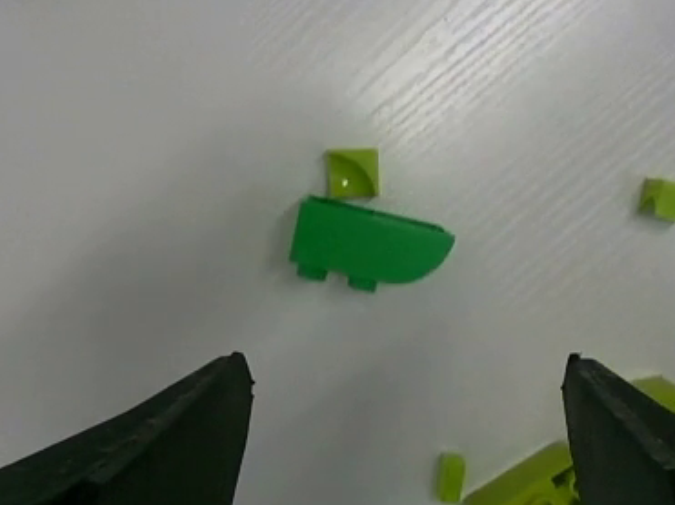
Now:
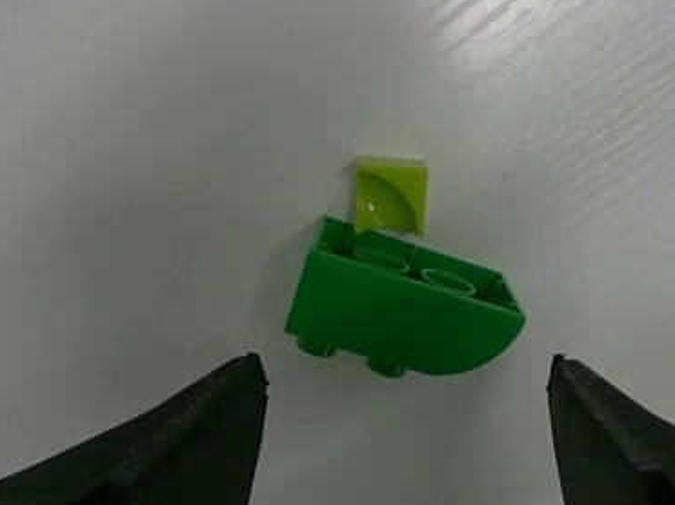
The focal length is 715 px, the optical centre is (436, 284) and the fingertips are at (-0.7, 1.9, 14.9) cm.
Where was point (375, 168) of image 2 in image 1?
[341, 151]
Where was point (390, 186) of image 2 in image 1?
[352, 162]
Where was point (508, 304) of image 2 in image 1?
[443, 231]
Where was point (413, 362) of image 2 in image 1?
[383, 275]
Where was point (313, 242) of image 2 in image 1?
[303, 201]
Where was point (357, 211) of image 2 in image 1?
[331, 185]
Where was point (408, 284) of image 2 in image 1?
[374, 220]
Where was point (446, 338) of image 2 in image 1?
[404, 255]
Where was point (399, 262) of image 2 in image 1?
[364, 212]
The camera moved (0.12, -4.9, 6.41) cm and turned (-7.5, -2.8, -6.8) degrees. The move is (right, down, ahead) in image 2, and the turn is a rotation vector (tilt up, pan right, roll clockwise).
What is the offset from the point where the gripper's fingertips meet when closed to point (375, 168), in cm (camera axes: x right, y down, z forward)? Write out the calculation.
In image 1: (341, 151)
Lens distortion: small
Without the rotation = (341, 151) rotated by (7.5, 2.8, 6.8) degrees = (396, 44)
Shift in y = 44 - 168 = -124 px
Pixels from centre = 44 - 284 = -240 px
Depth = (focal length × move down - pixels from centre × move ahead) / shift = (715 × (-4.9) - (-240) × 6.41) / (-124) = (-3503.5 - (-1538.4)) / (-124) = -1965.1 / (-124) = 15.8 cm
Right of the camera = (x - centre x) × depth / focal length = (375 - 436) × 15.8 / 715 = -1.3 cm
Down from the camera = (y - centre y) × depth / focal length = (168 - 284) × 15.8 / 715 = -2.6 cm
Offset = (right, down, depth) - fingertips = (-1.3, -2.6, 15.8) - (-0.7, 1.9, 14.9) = (-0.6, -4.5, 0.9) cm
Is that point where the fingertips would close? no
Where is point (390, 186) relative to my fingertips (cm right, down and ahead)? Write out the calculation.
In image 1: (352, 162)
Lens distortion: small
Without the rotation = (352, 162) rotated by (7.5, 2.8, 6.8) degrees = (406, 56)
Shift in y = 56 - 186 = -130 px
Pixels from centre = 56 - 284 = -228 px
Depth = (focal length × move down - pixels from centre × move ahead) / shift = (715 × (-4.9) - (-228) × 6.41) / (-130) = (-3503.5 - (-1461.48)) / (-130) = -2042.02 / (-130) = 15.7 cm
Right of the camera = (x - centre x) × depth / focal length = (390 - 436) × 15.7 / 715 = -1.0 cm
Down from the camera = (y - centre y) × depth / focal length = (186 - 284) × 15.7 / 715 = -2.2 cm
Offset = (right, down, depth) - fingertips = (-1.0, -2.2, 15.7) - (-0.7, 1.9, 14.9) = (-0.3, -4.1, 0.8) cm
Is that point where the fingertips would close? no
